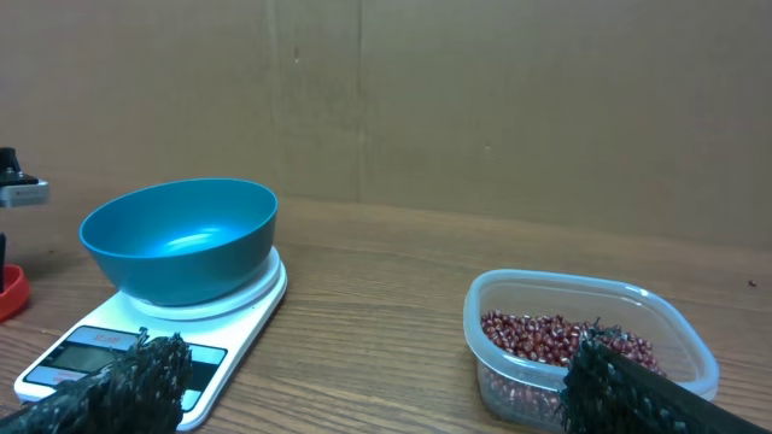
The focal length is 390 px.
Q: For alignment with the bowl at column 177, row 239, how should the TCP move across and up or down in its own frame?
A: left: 22.5 cm, down: 12.9 cm
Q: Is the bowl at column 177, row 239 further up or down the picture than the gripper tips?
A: up
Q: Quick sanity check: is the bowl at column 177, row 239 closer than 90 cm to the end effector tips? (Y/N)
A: Y
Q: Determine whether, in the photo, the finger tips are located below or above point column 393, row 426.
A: above
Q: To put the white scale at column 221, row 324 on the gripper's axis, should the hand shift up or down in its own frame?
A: down
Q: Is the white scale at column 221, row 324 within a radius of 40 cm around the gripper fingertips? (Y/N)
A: Y
